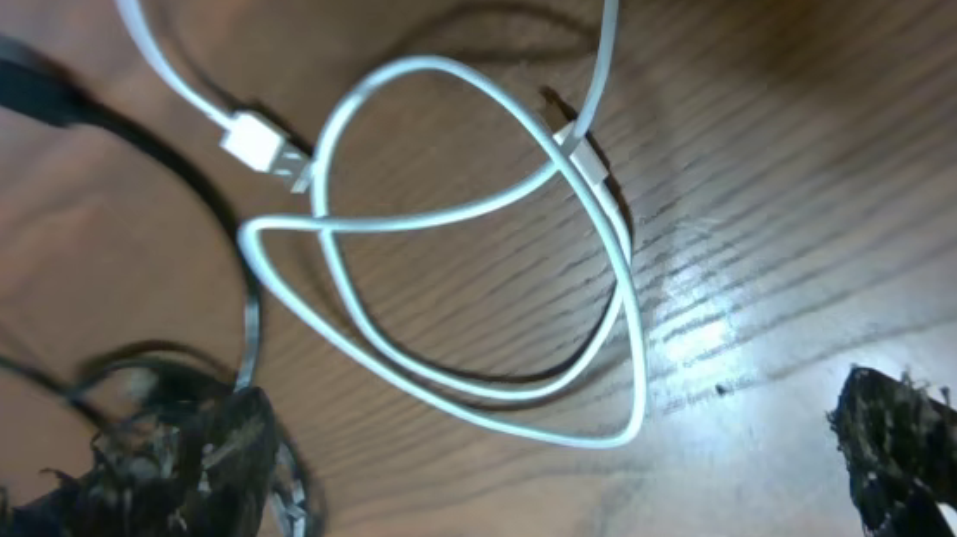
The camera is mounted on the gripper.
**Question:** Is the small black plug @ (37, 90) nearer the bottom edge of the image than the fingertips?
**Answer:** No

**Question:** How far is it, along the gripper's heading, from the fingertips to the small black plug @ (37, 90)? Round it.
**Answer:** Around 11 cm

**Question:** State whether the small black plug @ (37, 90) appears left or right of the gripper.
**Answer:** Left

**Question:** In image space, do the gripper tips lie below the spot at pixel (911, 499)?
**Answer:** No

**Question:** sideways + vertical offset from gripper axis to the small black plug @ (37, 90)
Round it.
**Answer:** Left by 17 cm, up by 4 cm

